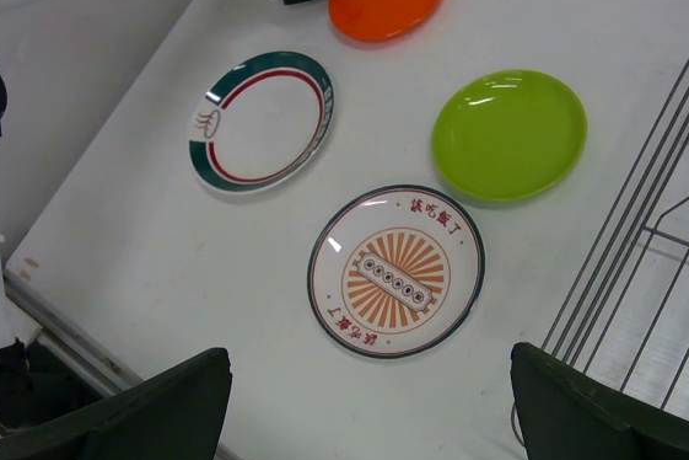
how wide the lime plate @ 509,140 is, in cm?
Around 15.1 centimeters, I'd say.
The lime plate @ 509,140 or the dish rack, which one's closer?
That's the dish rack.
